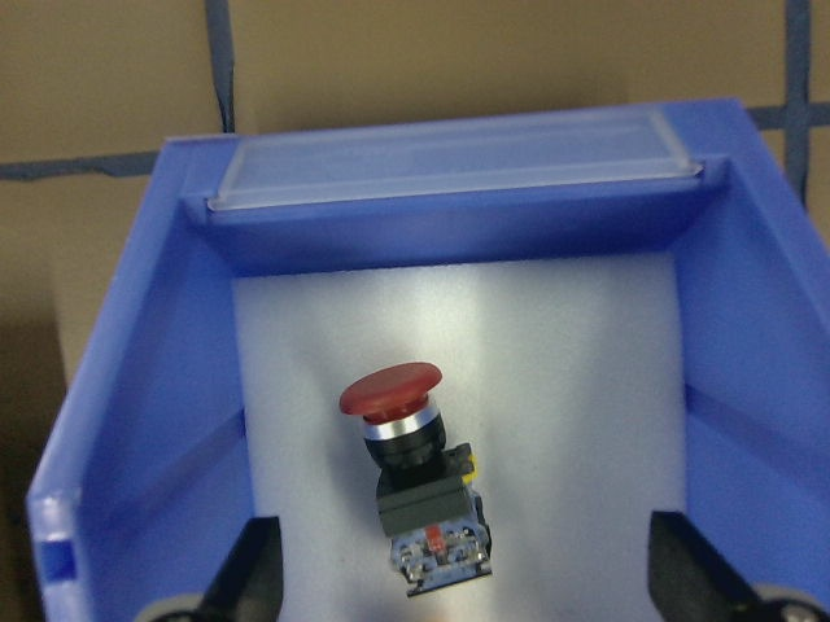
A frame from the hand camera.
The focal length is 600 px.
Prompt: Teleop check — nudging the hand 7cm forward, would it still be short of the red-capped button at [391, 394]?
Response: No

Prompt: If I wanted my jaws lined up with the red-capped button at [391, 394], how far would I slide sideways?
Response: Just about 2.2cm to the left.

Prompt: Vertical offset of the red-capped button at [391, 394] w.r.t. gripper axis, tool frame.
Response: Around 2.5cm up, I think.

